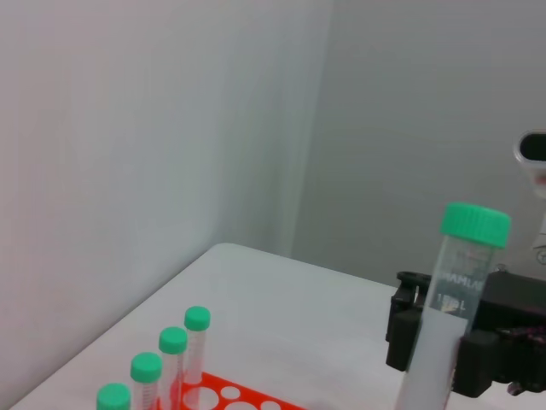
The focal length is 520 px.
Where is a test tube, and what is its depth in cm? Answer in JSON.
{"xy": [147, 366], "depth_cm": 41.4}
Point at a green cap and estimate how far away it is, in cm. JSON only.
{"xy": [198, 315], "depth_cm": 49.4}
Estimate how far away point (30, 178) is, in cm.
45.6
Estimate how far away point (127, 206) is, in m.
0.600
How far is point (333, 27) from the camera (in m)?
1.104
